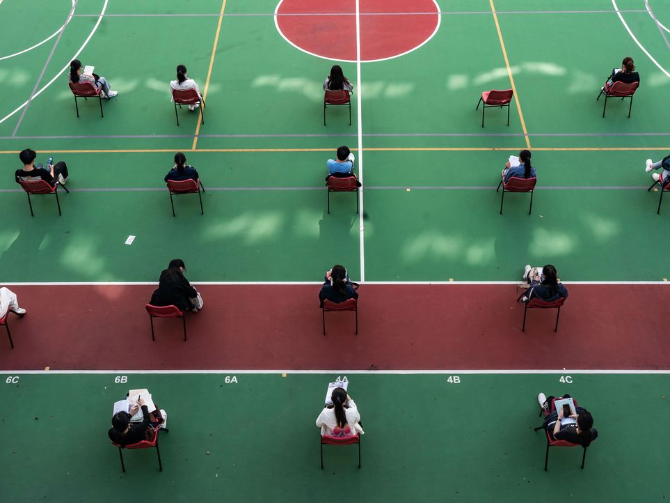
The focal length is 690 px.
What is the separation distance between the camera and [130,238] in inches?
530

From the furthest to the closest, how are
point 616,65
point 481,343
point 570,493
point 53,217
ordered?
point 616,65 → point 53,217 → point 481,343 → point 570,493

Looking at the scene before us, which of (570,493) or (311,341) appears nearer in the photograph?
(570,493)

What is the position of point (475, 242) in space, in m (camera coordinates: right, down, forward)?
(2.71, -0.18, 13.19)

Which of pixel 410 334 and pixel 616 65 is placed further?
pixel 616 65

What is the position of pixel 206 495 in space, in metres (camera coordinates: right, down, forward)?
(-1.82, 3.46, 9.79)

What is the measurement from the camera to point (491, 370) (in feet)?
36.5

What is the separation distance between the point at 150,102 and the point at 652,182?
11.5 metres

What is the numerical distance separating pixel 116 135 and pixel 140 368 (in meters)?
6.57

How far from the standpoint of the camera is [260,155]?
49.7 ft

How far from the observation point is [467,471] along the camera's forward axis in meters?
9.94

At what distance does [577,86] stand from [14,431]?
1409 cm

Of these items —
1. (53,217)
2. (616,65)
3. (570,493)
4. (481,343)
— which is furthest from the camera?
(616,65)

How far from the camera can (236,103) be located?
1645 cm

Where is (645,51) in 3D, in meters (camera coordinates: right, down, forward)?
(8.02, -5.14, 17.56)

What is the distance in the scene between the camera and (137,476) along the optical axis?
10.1 meters

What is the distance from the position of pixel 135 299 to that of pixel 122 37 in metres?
9.33

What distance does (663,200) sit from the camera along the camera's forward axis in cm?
1390

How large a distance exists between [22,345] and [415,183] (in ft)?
26.3

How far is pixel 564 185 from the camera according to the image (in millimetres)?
14227

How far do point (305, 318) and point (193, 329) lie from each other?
6.34 feet

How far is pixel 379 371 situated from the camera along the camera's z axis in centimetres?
1118

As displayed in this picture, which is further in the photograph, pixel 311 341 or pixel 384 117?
pixel 384 117
